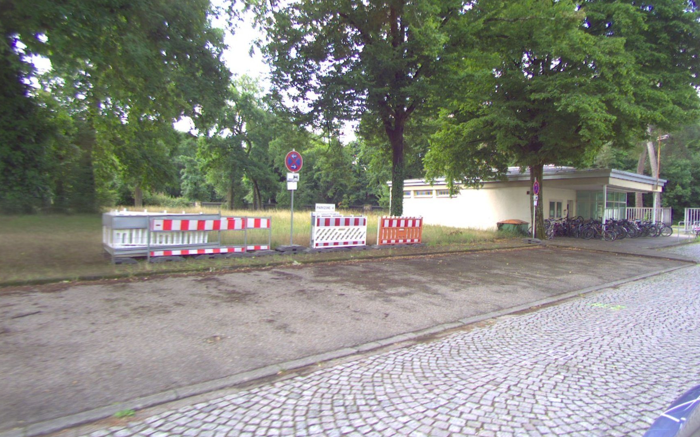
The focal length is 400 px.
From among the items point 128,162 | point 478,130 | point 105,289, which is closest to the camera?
point 105,289

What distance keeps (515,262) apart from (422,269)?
3.71 metres

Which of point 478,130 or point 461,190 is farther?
point 461,190

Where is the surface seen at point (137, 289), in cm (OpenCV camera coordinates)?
(-371, 119, 706)

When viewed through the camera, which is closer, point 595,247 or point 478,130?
point 595,247

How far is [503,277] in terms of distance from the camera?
960 cm

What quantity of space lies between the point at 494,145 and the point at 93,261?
60.7ft

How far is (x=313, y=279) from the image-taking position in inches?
332

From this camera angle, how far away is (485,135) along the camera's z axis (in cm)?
2227

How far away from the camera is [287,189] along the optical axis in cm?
5272

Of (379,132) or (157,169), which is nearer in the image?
(379,132)

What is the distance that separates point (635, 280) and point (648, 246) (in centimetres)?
1073

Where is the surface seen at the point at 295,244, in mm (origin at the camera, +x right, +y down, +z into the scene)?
(-1714, 782, 12844)

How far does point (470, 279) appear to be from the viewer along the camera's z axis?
9.24 m

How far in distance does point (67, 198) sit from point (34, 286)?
2046 cm

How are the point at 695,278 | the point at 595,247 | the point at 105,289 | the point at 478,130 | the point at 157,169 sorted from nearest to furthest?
the point at 105,289
the point at 695,278
the point at 595,247
the point at 478,130
the point at 157,169

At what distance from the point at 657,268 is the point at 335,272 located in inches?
400

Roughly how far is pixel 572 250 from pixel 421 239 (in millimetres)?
6406

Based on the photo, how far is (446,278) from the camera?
9361 millimetres

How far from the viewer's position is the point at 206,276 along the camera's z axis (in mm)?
8512

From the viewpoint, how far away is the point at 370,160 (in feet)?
138

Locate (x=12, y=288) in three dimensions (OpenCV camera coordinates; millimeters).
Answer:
(-5689, 1139, 6816)

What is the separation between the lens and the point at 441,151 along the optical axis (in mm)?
22283
